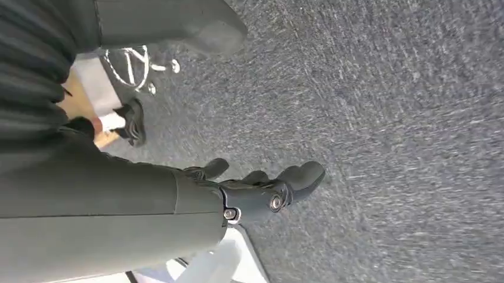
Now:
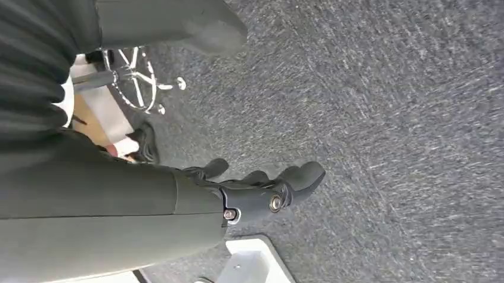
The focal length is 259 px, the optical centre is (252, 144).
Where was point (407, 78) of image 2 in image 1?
[397, 98]
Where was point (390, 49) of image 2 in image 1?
[385, 67]
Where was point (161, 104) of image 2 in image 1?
[152, 83]
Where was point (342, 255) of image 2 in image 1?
[312, 254]
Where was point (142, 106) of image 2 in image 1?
[133, 83]
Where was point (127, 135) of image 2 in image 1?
[115, 110]
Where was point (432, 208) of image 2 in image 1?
[401, 223]
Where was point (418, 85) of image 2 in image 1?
[406, 106]
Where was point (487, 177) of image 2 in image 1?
[455, 202]
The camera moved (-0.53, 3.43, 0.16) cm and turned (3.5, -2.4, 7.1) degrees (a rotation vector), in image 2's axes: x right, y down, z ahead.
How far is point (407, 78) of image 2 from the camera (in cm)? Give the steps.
Match in image 1: (397, 98)
Lens distortion: small
Without the rotation = (397, 98) rotated by (-3.5, 2.4, -7.1) degrees = (404, 95)
Disparity in y = 95 - 78 = 17 px
Pixels from centre = 95 - 144 = -49 px
Depth = (focal length × move down - pixels from centre × move ahead) / disparity = (259 × 3.43 - (-49) × 0.16) / 17 = (888.37 - (-7.84)) / 17 = 896.21 / 17 = 52.7 cm
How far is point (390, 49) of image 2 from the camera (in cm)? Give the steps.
Match in image 1: (385, 67)
Lens distortion: small
Without the rotation = (385, 67) rotated by (-3.5, 2.4, -7.1) degrees = (387, 66)
Disparity in y = 66 - 49 = 17 px
Pixels from centre = 66 - 144 = -78 px
Depth = (focal length × move down - pixels from centre × move ahead) / disparity = (259 × 3.43 - (-78) × 0.16) / 17 = (888.37 - (-12.48)) / 17 = 900.85 / 17 = 53.0 cm
